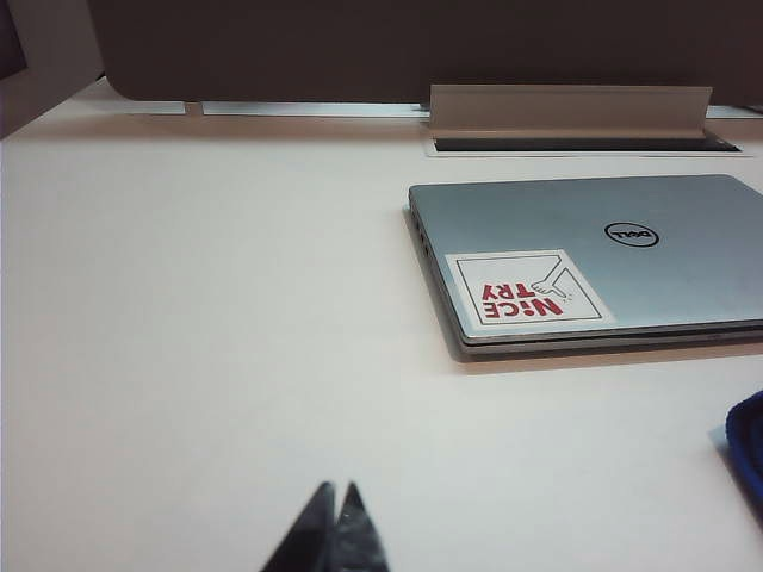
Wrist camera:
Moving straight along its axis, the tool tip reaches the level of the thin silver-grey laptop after 291 mm.
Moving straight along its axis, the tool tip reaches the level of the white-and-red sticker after 255 mm.
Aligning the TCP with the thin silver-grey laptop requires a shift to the right.
